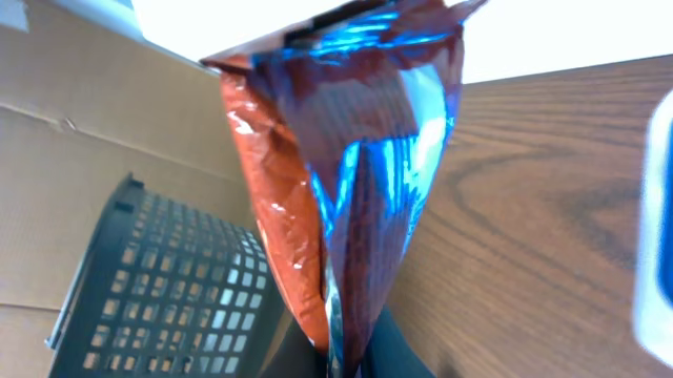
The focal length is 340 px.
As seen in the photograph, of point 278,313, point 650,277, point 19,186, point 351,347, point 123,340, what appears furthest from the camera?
point 19,186

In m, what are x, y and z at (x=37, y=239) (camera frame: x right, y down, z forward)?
(-0.607, 0.108, 0.692)

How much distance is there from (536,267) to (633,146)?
93 mm

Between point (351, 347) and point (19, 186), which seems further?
point (19, 186)

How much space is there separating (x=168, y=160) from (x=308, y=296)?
78.6 centimetres

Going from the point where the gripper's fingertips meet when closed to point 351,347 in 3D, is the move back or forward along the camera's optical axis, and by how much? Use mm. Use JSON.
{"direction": "back", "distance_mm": 31}

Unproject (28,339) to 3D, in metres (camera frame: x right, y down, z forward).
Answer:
(-0.652, 0.326, 0.725)

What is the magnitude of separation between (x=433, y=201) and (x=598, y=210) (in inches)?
5.49

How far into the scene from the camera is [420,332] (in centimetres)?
29.7

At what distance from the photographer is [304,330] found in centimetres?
6.6

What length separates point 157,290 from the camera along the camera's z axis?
1.470 feet

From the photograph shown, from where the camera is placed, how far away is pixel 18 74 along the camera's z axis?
629 millimetres

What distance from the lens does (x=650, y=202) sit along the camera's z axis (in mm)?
187

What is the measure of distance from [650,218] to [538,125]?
0.100m

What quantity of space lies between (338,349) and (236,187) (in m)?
0.800

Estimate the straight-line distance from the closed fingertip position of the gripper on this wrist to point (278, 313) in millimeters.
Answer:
482

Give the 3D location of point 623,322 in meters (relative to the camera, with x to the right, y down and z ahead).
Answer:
(0.156, 0.073, 0.182)

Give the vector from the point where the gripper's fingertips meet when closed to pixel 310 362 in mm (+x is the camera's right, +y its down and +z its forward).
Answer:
(-4, -4, -36)

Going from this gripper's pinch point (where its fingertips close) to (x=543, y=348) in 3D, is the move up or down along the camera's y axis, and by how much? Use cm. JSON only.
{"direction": "down", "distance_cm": 6.6}

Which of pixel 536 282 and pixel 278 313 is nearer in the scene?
pixel 536 282

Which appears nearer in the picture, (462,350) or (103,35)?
(462,350)

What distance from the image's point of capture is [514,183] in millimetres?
262

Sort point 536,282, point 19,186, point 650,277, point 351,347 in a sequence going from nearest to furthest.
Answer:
point 351,347, point 650,277, point 536,282, point 19,186

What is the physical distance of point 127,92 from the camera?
702 millimetres

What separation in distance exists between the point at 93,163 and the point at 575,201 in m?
0.818

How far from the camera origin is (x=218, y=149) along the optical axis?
0.795 metres

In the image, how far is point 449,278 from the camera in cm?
28.8
